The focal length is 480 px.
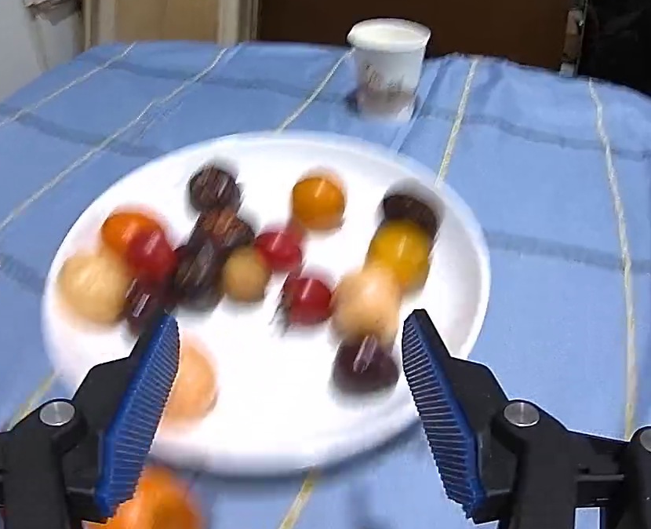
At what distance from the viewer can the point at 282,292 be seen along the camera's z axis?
263 mm

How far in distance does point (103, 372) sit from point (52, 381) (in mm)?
196

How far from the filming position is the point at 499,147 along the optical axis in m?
0.415

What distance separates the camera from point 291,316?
26.0 cm

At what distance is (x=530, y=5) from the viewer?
100.2 cm

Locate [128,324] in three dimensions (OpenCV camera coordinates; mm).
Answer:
(-111, 36, 257)

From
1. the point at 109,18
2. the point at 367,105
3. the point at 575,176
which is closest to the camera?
the point at 575,176

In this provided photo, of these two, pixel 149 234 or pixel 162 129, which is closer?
pixel 149 234

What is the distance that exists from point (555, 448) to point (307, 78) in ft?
1.684

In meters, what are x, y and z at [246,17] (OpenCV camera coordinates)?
(-0.211, -0.669, 1.183)

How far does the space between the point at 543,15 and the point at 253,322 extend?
113.6 centimetres

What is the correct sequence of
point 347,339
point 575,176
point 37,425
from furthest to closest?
point 575,176
point 347,339
point 37,425

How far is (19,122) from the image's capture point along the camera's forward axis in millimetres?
464

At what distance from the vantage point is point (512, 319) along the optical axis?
281mm

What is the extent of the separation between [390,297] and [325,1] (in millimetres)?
1158

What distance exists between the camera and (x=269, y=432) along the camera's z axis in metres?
0.225

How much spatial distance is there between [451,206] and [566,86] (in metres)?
0.338

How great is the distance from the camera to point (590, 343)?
26.1 cm

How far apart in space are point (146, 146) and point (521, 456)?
0.427 m

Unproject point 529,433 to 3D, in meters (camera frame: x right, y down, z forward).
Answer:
(0.036, 0.031, 0.077)

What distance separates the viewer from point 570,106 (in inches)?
18.55

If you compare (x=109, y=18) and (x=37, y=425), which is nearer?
(x=37, y=425)

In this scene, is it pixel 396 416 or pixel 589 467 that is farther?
pixel 396 416
